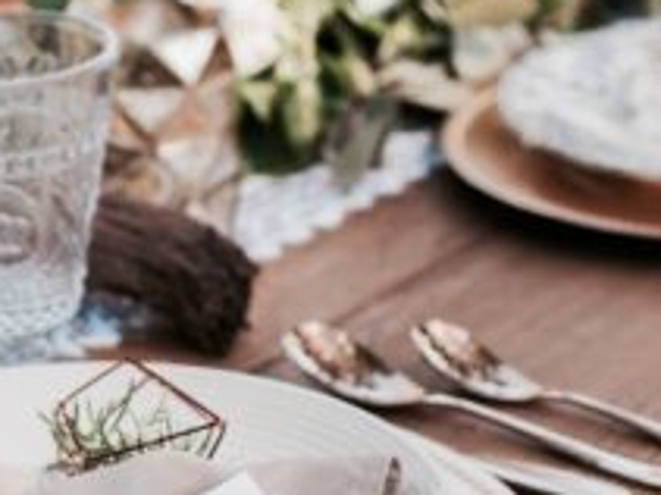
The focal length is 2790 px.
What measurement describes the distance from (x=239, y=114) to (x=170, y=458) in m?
0.44

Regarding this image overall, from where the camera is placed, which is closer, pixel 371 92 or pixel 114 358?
pixel 114 358

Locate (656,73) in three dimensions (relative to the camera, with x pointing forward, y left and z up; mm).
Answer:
(1358, -157, 84)

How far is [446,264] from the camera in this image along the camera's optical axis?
3.99 feet

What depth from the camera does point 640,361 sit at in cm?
111

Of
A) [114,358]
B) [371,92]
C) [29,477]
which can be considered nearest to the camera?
[29,477]

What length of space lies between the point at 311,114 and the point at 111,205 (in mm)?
184

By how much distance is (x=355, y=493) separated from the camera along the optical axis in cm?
85

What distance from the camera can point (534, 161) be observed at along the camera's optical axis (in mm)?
1312

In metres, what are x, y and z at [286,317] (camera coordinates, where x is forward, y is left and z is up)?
(1.15, 0.02, -0.03)

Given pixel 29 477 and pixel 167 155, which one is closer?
pixel 29 477

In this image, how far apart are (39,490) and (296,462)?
0.27 feet

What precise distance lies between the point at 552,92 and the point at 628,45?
0.08 m

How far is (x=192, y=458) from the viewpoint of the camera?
86 cm

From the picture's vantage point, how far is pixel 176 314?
3.63 feet

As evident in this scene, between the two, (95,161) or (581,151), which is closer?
(95,161)

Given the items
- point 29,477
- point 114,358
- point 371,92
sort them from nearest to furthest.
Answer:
point 29,477 < point 114,358 < point 371,92

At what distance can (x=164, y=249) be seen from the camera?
1.11 metres

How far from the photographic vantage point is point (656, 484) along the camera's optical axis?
3.23 feet

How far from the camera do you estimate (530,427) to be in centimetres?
102

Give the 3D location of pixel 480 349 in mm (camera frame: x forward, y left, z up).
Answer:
(1082, -58, -39)

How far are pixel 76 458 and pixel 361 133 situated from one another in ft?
1.35

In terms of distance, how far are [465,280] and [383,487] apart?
0.35 m
